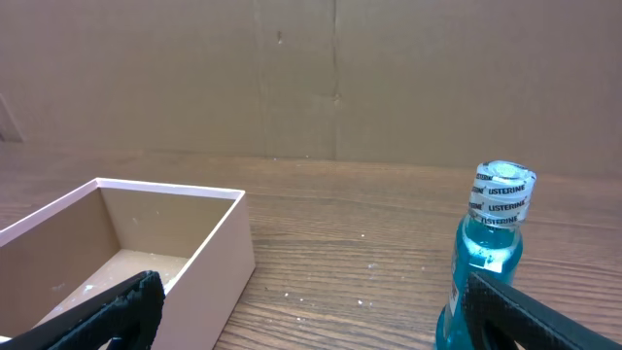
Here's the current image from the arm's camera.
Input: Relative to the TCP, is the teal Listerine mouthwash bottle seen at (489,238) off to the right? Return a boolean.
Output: True
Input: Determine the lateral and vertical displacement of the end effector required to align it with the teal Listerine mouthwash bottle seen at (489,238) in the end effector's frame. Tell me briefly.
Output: Move the gripper 107 mm right and 41 mm down.
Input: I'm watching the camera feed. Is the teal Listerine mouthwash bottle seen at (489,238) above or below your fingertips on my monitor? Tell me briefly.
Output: In the 2D image, the teal Listerine mouthwash bottle seen at (489,238) is above the fingertips.
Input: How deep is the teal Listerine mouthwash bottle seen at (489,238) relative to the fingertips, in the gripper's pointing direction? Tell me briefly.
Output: I'd say 82 mm.
